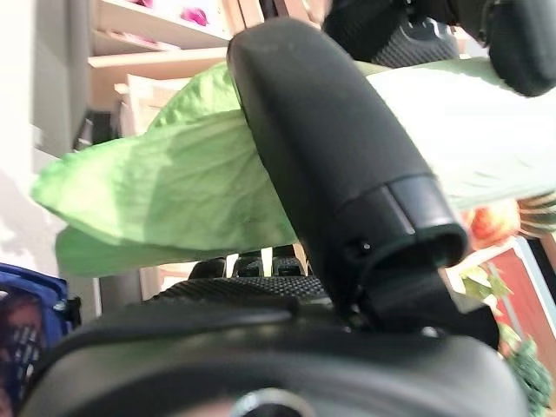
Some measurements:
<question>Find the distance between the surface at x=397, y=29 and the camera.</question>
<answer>18.7 centimeters</answer>
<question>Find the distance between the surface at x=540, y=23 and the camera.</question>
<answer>10.6 centimeters</answer>
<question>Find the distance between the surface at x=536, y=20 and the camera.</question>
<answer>10.7 centimeters</answer>
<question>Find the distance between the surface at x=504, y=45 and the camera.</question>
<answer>11.4 centimeters</answer>
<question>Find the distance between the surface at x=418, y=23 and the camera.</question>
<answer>18.5 centimeters</answer>
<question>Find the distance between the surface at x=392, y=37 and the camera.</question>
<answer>19.0 centimeters</answer>
